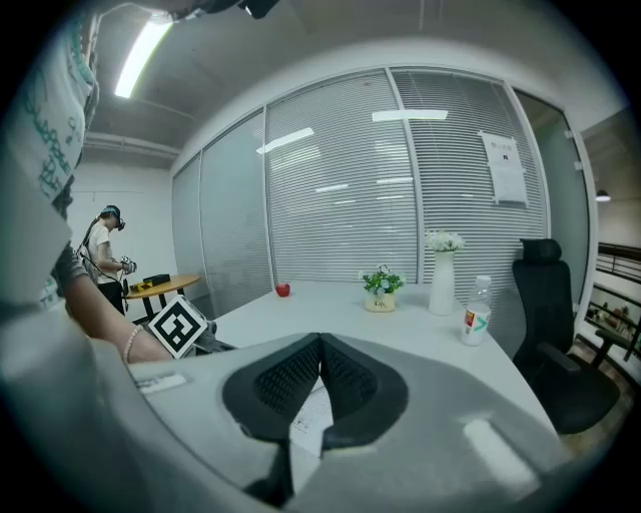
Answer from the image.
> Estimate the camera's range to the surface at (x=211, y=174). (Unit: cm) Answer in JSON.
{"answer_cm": 143.6}
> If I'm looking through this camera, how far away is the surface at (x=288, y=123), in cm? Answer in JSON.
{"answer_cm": 102.8}
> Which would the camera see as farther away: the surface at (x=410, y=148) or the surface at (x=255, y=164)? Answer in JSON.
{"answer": "surface at (x=255, y=164)"}
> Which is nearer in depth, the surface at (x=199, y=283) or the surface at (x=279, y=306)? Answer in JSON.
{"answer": "surface at (x=279, y=306)"}
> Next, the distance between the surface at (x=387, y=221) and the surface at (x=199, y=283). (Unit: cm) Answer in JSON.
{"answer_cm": 239.1}
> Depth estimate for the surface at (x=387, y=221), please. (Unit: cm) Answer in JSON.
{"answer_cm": 90.5}
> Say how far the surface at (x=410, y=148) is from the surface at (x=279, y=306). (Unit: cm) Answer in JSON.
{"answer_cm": 120.4}
